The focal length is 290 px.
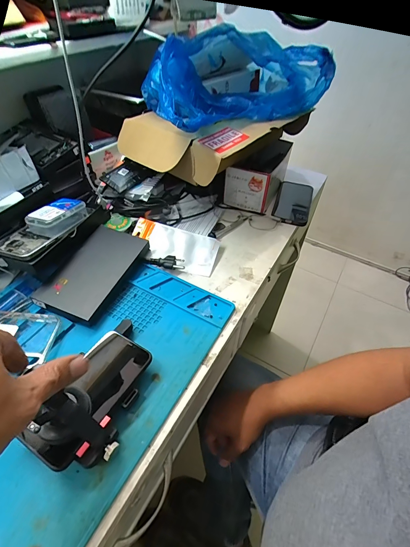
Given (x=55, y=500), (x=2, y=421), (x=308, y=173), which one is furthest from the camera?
(x=308, y=173)

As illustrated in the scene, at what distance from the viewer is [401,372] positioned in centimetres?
39.4

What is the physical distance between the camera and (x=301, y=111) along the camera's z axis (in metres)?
0.557

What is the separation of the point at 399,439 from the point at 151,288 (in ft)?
1.185

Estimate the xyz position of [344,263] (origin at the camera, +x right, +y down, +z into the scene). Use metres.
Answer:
(0.768, -0.054, 1.619)

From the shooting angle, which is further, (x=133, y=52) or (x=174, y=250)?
(x=133, y=52)

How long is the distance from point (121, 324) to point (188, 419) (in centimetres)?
17.4

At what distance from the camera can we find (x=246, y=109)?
0.541 meters

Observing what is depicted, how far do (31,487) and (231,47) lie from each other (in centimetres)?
74.4

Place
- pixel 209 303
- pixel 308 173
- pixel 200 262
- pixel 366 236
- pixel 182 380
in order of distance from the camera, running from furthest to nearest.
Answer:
1. pixel 366 236
2. pixel 308 173
3. pixel 200 262
4. pixel 209 303
5. pixel 182 380

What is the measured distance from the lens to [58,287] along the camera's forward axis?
17.25 inches

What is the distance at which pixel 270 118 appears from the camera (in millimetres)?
541

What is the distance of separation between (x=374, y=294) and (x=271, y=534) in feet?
4.563

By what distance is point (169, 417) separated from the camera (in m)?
0.347

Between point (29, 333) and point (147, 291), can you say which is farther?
point (147, 291)

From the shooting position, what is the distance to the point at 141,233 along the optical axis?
54.9cm

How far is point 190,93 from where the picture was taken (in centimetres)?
53.1

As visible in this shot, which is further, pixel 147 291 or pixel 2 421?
pixel 147 291

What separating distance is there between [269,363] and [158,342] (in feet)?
2.981

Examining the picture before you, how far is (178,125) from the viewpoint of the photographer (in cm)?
42.5

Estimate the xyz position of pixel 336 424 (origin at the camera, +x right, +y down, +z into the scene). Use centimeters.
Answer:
(22.0, 25.4, 49.4)

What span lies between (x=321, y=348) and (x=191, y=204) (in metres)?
1.160

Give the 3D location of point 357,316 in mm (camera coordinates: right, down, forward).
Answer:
(754, 212, 1455)
